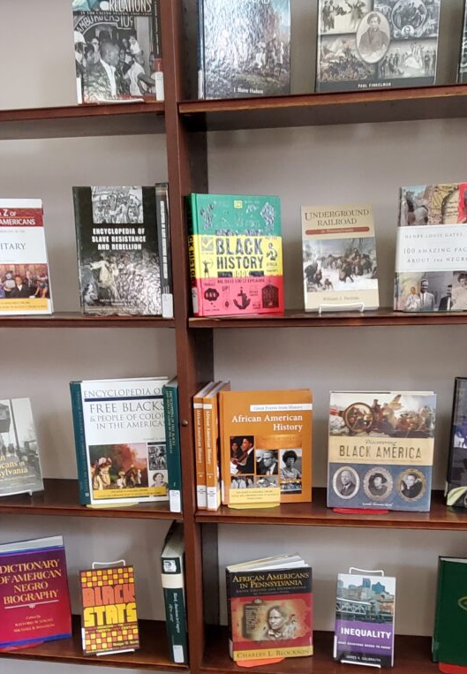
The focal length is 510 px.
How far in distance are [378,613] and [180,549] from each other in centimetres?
55

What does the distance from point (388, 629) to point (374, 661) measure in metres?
0.10

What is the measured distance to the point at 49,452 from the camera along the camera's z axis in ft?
5.32

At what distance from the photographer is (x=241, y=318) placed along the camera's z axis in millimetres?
1209

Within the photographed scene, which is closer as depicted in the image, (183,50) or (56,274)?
(183,50)

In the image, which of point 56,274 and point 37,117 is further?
point 56,274

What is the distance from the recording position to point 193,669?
4.42ft

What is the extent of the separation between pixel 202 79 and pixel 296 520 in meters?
1.05

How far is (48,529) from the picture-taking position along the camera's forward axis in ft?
5.52

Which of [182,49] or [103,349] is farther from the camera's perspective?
[103,349]

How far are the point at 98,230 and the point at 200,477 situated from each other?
2.13 ft

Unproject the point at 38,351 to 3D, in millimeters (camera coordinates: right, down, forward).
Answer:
(-589, 44, 1594)

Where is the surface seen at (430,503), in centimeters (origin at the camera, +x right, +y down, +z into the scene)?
(50, 43, 128)

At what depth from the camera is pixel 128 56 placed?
1.20m

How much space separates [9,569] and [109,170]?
45.9 inches

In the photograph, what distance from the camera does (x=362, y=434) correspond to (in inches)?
49.6

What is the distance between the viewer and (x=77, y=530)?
5.45 ft

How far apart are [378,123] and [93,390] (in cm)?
102

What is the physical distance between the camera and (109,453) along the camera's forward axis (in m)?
1.35

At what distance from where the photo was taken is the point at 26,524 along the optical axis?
1680 millimetres

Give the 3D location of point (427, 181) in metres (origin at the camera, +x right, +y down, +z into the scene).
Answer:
(0.52, -0.41, 1.35)
